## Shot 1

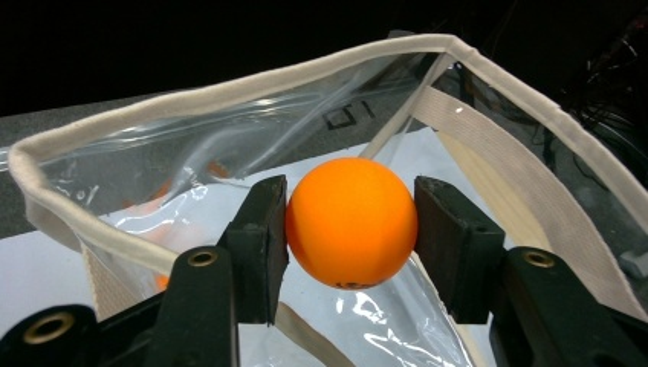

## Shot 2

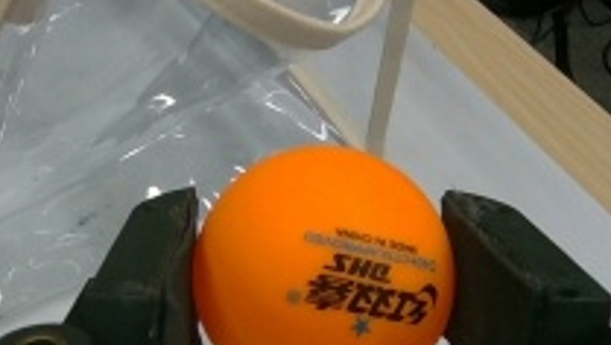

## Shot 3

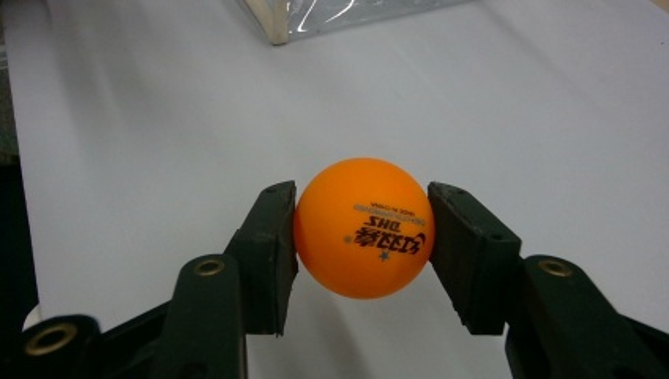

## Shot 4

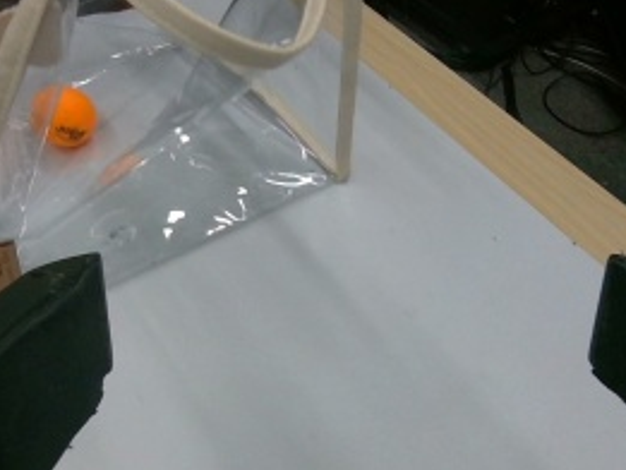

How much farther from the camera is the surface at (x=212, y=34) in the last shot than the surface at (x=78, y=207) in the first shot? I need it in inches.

2.7 inches.

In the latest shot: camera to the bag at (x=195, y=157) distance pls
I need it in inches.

Approximately 14.7 inches.

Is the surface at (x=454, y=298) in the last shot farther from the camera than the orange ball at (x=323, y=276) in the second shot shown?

Yes.

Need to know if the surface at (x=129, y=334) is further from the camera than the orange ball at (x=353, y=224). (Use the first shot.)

No.

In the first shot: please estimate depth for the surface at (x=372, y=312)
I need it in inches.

Approximately 11.5 inches.

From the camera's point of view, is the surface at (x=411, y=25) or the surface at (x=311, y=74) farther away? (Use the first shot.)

The surface at (x=411, y=25).

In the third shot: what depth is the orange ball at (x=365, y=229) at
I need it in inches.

Approximately 2.6 inches.

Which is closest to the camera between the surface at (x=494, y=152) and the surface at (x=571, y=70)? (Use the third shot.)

The surface at (x=494, y=152).

